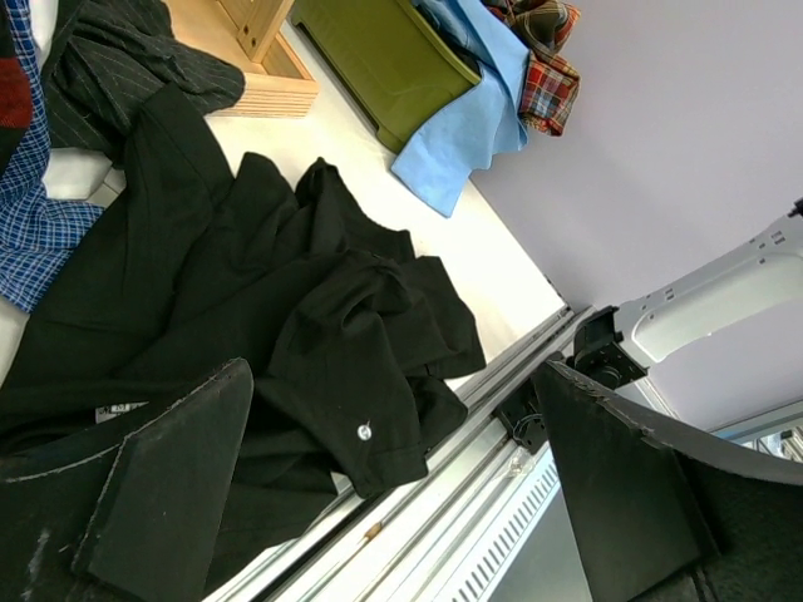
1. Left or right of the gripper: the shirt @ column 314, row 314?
left
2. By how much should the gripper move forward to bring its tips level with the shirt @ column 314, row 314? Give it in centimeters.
14.1 cm
